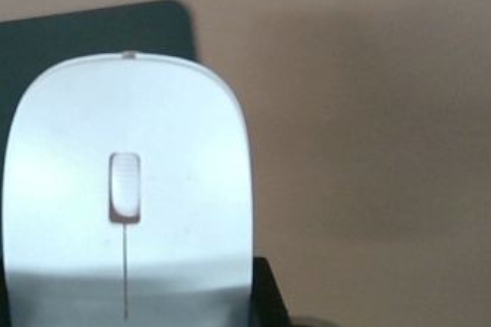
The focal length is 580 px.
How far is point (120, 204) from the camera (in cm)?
13.5
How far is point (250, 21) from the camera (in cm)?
27.1
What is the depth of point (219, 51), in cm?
27.7
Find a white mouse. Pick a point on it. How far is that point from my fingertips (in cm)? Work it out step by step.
Where the fingertips would meet: at (132, 303), depth ~ 16.4 cm
White mouse: at (129, 190), depth ~ 13.5 cm
Forward = object depth - fingertip depth = 13.5 - 16.4 = -2.9 cm
Right of the fingertips ~ 0.1 cm
Down from the fingertips ~ -3.8 cm
Straight-line distance = sqrt(forward**2 + right**2 + down**2) = sqrt((-2.9)**2 + 0.1**2 + (-3.8)**2) = 4.8 cm
